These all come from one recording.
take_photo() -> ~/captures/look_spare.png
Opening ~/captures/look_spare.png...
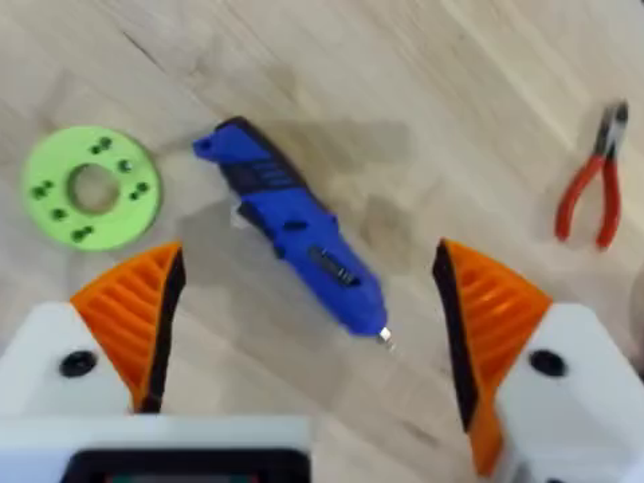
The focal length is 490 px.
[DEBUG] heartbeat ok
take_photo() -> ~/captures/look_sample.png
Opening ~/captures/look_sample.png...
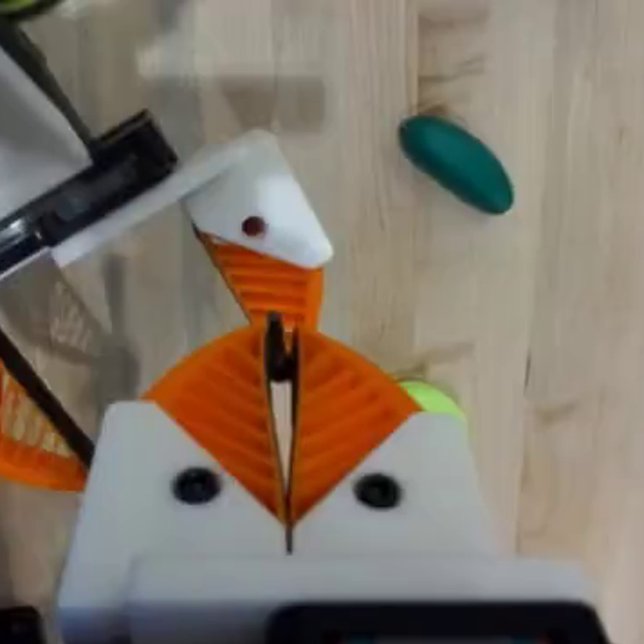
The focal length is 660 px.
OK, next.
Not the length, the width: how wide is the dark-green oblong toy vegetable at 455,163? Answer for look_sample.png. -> 3.6 cm
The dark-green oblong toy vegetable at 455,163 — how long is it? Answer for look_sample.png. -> 9.0 cm
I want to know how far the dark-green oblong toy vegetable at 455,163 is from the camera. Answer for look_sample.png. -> 40.9 cm
